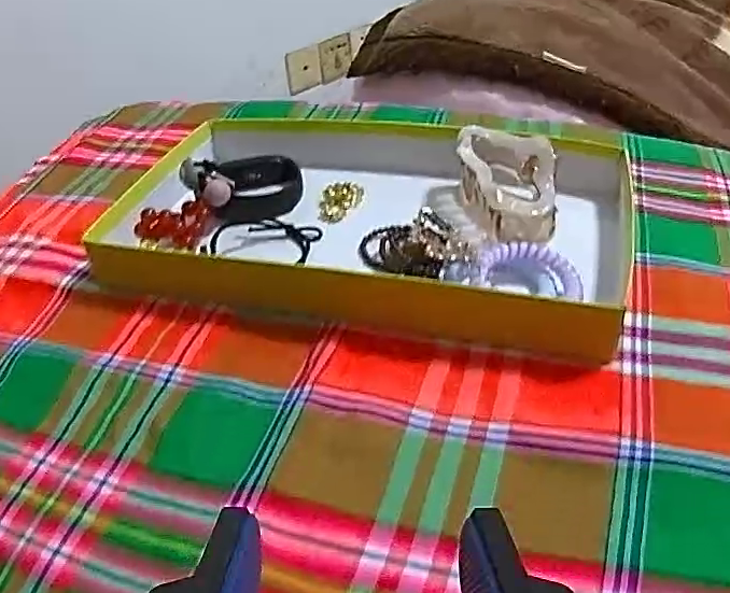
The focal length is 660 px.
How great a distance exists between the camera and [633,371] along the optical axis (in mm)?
270

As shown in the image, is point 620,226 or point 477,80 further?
point 477,80

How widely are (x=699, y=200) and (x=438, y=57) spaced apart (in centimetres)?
28.8

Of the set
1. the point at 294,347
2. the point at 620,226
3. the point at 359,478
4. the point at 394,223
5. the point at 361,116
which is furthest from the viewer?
the point at 361,116

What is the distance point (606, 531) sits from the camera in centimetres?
21.3

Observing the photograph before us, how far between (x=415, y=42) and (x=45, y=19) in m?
0.638

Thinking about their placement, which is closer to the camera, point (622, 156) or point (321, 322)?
point (321, 322)

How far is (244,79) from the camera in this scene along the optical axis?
1.219 metres

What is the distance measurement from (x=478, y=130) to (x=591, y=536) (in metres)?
0.243

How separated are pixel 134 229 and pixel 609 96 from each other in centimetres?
37.6

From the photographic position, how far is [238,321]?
32.1 cm

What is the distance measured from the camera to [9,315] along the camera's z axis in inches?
13.58

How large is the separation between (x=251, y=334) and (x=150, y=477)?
88 millimetres

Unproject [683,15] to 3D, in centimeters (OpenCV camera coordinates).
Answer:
(35.6, -32.5, 64.0)

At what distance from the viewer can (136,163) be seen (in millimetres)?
479

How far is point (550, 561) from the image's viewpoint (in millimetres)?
208

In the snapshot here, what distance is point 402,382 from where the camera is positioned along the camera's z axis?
27.9 centimetres

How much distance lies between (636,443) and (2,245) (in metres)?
0.400

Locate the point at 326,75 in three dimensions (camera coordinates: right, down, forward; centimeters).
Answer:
(-7.9, -47.2, 135.9)

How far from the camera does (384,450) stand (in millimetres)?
252

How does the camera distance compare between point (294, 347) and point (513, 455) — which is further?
point (294, 347)

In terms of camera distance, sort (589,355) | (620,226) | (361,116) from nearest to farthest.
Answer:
1. (589,355)
2. (620,226)
3. (361,116)

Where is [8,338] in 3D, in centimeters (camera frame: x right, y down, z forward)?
(-19.7, 1.9, 32.9)
